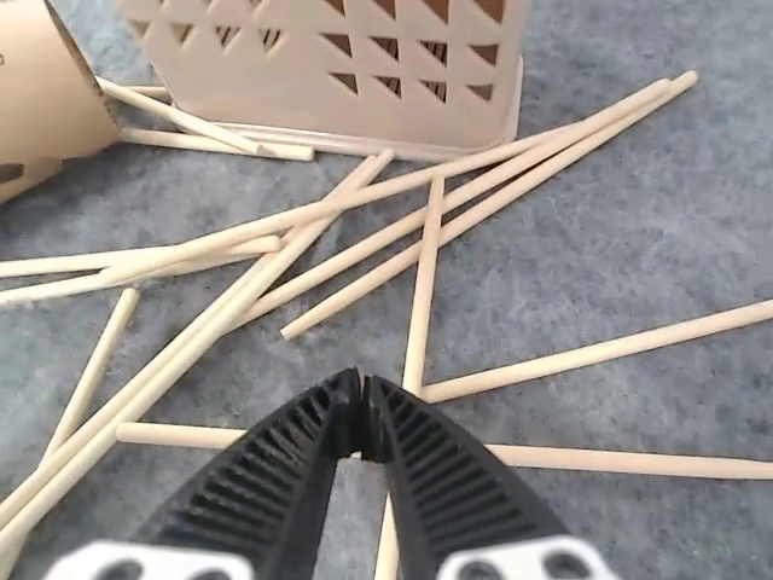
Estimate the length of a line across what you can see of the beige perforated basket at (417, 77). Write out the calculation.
Physical size ≈ 13.3 cm
Edges: (163, 79), (521, 79)
Apparent size = 521 − 163 = 358 px
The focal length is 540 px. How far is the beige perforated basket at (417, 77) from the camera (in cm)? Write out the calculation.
Distance from the camera = focal length × physical size / apparent size = 540 × 13.3 / 358 = 20.1 cm
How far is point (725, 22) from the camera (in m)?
0.251
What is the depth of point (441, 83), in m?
0.186
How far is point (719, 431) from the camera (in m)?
0.165
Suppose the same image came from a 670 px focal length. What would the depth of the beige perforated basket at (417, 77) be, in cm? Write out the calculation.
Distance from the camera = focal length × physical size / apparent size = 670 × 13.3 / 358 = 24.9 cm
